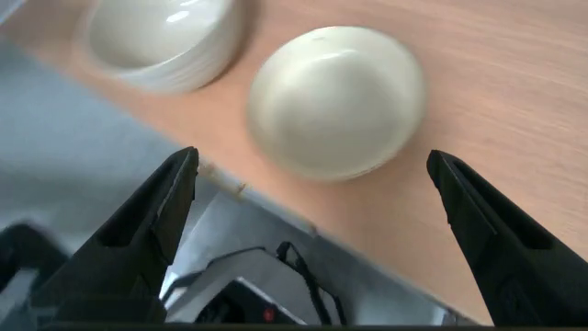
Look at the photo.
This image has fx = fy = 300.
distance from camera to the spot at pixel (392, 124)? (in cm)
approximately 26.2 centimeters
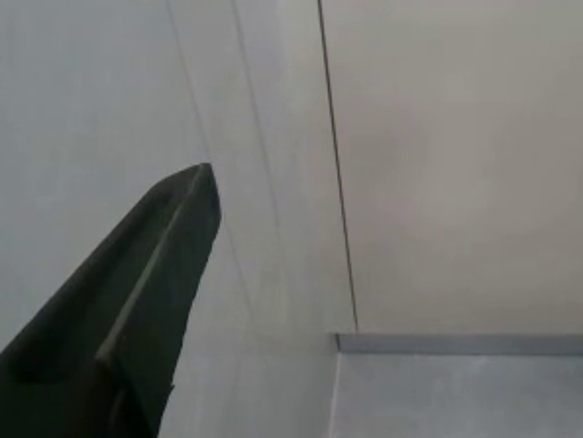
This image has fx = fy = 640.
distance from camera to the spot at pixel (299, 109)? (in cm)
approximately 57.8 centimeters
